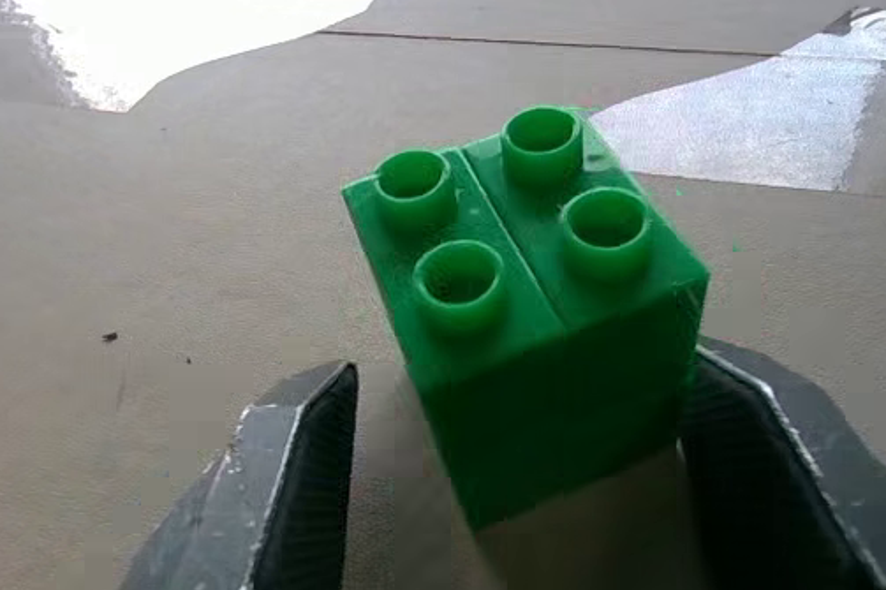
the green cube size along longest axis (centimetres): 5.0
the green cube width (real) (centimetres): 3.4
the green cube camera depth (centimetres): 7.9
